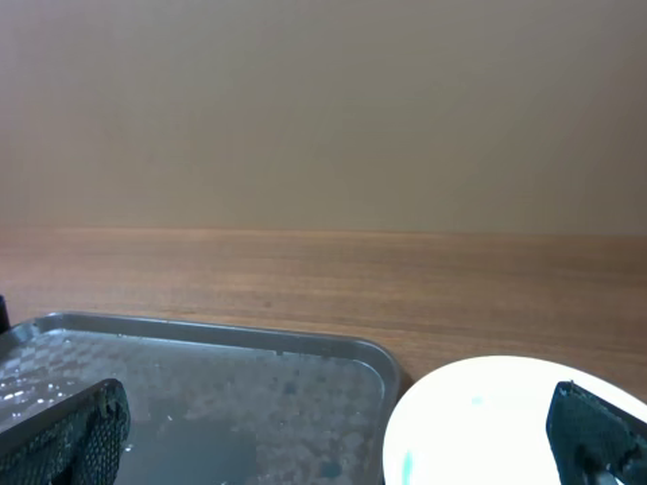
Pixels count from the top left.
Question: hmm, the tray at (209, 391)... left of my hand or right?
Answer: left

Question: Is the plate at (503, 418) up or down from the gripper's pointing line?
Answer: down

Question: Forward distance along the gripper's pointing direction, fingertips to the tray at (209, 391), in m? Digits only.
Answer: 0.204

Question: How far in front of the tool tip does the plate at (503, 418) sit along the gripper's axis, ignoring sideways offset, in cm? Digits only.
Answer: 15.9

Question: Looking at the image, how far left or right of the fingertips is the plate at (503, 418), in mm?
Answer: right 116

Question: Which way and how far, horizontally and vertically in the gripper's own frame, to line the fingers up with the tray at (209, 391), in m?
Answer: left 0.108 / down 0.192

